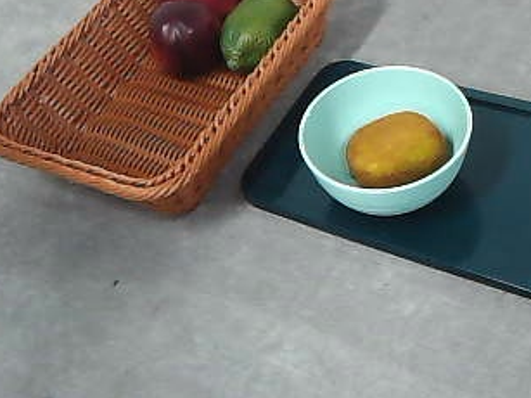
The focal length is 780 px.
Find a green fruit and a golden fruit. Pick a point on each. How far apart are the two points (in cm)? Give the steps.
Green fruit: at (253, 30), depth ≈ 62.4 cm
Golden fruit: at (400, 146), depth ≈ 53.8 cm
Gap in the image plane ≈ 15.2 cm
Depth gap = 62.4 − 53.8 = 8.6 cm
Total distance = √(gap in the image plane² + depth gap²) = √(15.2² + 8.6²) = 17.5 cm
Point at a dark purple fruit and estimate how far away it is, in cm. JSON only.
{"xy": [184, 35], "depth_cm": 63.0}
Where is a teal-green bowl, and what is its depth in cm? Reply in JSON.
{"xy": [332, 179], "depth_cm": 55.2}
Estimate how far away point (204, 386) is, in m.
0.501
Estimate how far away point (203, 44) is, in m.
0.637
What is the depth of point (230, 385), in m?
0.499
